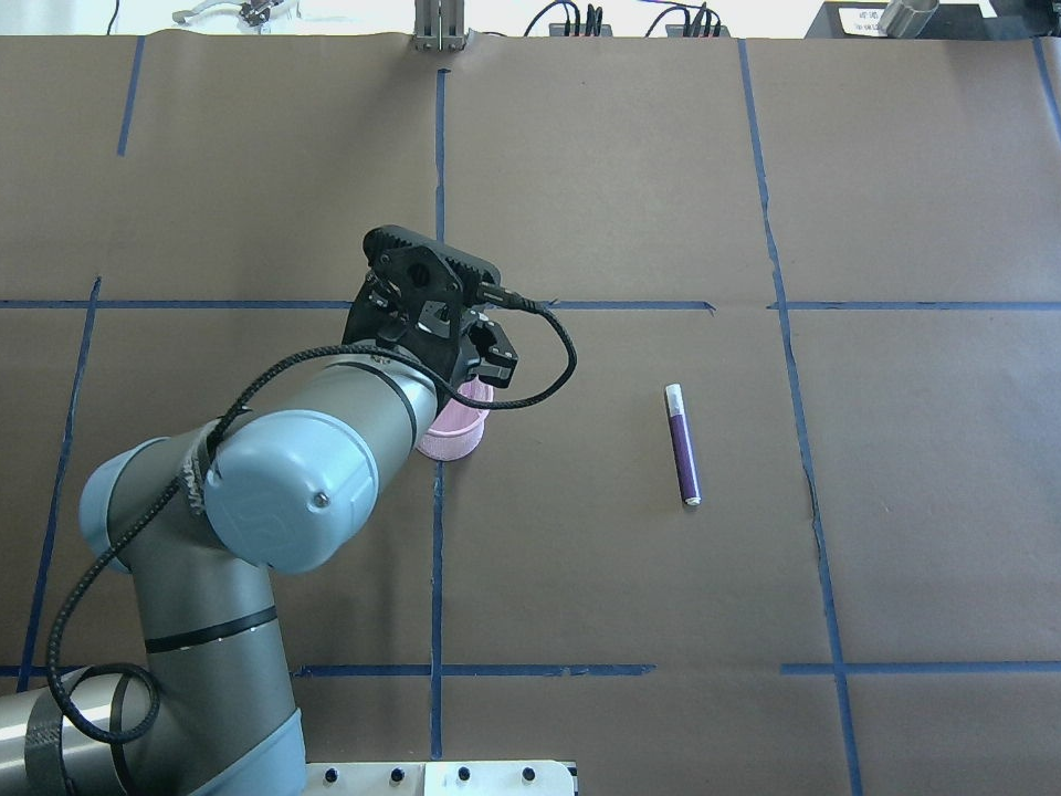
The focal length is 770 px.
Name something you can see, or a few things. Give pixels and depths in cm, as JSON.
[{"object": "black power strip", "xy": [571, 25], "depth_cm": 113.3}, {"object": "small metal cup", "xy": [905, 19], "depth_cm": 107.7}, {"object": "aluminium frame post", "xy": [439, 24], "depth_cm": 99.3}]
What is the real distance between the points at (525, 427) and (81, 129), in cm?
67.8
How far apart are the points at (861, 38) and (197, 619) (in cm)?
110.4
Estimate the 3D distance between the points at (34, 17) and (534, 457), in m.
1.04
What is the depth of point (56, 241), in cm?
92.7
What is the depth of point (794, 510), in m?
0.82
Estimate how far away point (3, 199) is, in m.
0.94
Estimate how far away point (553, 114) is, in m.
0.99
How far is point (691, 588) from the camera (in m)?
0.79
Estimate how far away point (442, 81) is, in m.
1.02
